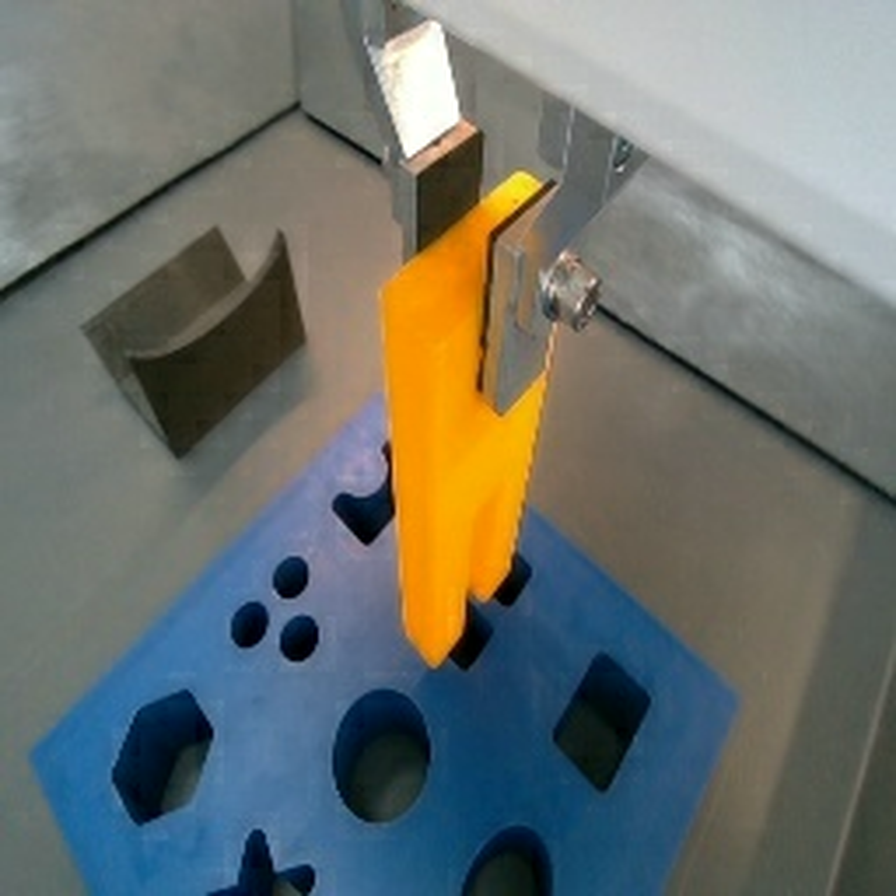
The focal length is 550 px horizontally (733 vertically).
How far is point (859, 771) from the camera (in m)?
0.277
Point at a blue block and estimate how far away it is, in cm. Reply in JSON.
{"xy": [509, 747], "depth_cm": 23.9}
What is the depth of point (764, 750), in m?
0.282
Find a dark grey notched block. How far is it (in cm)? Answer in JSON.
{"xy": [190, 341], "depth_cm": 35.1}
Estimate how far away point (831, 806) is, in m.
0.269
